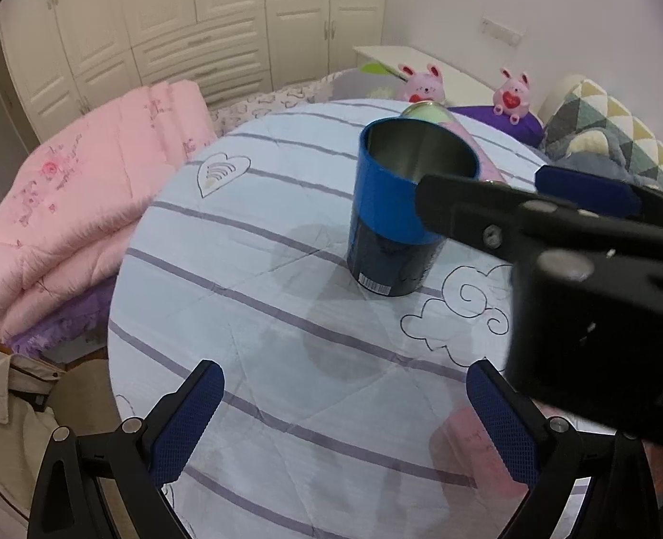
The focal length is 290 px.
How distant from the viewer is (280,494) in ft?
0.437

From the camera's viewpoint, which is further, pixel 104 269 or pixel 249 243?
pixel 104 269

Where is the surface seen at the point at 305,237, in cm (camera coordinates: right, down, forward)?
(-2.1, -2.6, 23.6)

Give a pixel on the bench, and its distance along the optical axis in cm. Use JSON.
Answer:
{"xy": [264, 326], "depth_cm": 19.5}

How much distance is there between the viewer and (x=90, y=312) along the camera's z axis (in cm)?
62.3

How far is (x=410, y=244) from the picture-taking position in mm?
154

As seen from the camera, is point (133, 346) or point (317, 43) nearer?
point (133, 346)

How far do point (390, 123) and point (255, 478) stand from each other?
8.70 inches

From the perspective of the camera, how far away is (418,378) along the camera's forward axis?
175mm

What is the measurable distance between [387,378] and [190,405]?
128mm

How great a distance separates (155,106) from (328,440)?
117.2cm

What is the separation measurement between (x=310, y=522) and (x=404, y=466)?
6.6cm

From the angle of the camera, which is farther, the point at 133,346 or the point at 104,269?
the point at 104,269

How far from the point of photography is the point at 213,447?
148mm

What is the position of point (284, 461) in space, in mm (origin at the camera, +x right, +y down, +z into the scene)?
(-29, 113, 146)

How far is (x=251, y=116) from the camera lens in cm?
115.8

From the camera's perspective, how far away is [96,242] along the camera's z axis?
0.536 m

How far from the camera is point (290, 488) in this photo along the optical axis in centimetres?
13.6
